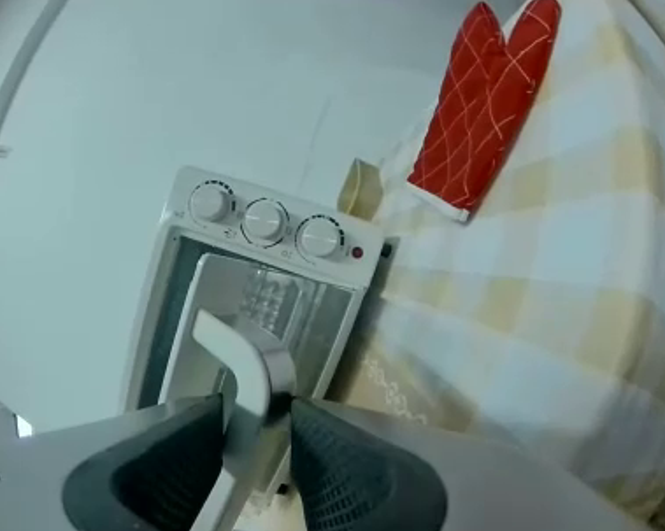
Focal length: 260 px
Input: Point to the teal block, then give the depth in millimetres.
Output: This photo doesn't show any teal block.
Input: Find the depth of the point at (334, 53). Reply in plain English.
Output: I'd estimate 661 millimeters.
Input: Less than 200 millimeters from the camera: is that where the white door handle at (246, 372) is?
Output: Yes.
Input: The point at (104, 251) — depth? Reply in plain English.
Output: About 566 millimeters.
